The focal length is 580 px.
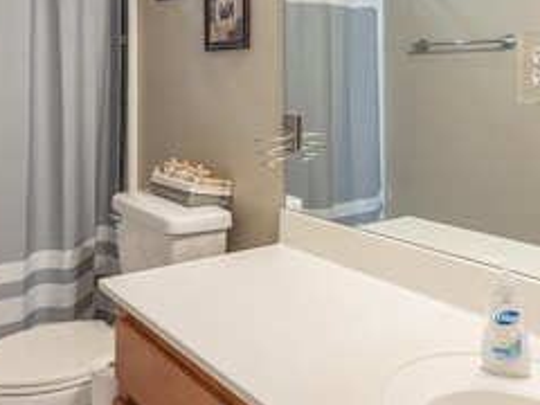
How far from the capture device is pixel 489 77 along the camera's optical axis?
1201 millimetres

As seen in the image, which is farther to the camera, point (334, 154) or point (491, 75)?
point (334, 154)

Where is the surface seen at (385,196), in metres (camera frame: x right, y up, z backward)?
(0.27, 0.03, -1.44)

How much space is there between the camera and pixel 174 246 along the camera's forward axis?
5.47 ft

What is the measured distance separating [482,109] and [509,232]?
0.25 metres

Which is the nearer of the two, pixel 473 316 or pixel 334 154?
pixel 473 316

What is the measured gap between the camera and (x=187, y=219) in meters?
1.65

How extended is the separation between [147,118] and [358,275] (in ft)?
3.78

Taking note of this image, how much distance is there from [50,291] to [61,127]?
1.97ft

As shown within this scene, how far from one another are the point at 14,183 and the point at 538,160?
1622mm

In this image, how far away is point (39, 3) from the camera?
1.91 m

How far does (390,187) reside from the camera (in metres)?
1.43

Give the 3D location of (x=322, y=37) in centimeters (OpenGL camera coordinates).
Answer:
(14, 45, -151)

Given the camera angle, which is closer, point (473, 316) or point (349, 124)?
point (473, 316)

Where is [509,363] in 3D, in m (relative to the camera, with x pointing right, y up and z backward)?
(0.36, -0.23, -0.98)

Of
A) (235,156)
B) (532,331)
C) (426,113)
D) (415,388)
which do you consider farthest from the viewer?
(235,156)

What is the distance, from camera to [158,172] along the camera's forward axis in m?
1.91

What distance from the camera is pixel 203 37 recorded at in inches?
71.2

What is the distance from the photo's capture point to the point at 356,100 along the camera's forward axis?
58.3 inches

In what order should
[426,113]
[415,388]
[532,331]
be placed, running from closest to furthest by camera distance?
[415,388] < [532,331] < [426,113]

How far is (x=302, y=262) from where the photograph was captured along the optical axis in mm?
1498

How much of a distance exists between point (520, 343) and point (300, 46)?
35.4 inches

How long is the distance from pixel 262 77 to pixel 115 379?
862 mm
